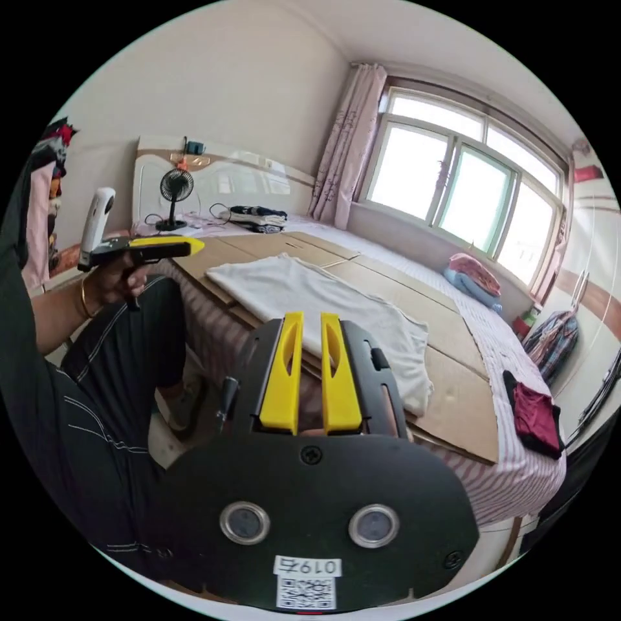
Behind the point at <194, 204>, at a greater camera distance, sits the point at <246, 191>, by 0.99 m.
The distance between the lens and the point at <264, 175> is 4.00 m.
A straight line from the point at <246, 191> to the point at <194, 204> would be 1.53 m long.
